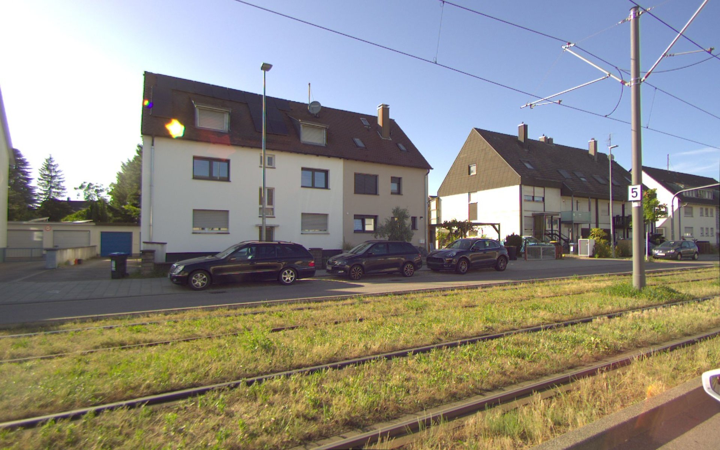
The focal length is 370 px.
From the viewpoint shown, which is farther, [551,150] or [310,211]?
[551,150]

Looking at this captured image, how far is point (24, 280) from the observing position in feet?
39.6

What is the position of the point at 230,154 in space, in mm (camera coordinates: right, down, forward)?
(-7591, -4032, 21264)

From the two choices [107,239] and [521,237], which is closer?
[521,237]

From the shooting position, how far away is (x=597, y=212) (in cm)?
3977

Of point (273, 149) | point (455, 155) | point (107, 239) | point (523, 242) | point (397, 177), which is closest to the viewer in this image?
point (273, 149)

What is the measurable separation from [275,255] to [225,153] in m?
10.9

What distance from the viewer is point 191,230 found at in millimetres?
20129

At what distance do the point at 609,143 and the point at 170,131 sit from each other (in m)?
31.5

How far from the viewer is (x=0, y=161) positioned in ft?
74.7

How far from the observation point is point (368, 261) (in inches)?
581

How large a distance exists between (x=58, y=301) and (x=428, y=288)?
9.28 meters

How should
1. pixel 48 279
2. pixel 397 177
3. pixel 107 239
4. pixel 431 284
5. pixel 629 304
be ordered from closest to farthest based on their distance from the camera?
pixel 629 304
pixel 431 284
pixel 48 279
pixel 397 177
pixel 107 239

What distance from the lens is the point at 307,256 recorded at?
1335cm

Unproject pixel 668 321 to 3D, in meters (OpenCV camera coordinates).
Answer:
(5.08, 1.51, 6.14)

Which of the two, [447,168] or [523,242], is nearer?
[523,242]

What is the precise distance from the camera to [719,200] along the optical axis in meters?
53.8

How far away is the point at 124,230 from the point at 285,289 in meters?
29.2

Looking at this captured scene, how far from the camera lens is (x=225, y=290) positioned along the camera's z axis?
10944 millimetres

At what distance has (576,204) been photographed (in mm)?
37942

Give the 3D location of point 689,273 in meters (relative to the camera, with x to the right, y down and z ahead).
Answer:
(12.74, 1.72, 14.42)

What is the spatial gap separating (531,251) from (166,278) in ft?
81.1

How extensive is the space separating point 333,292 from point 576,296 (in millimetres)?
5933
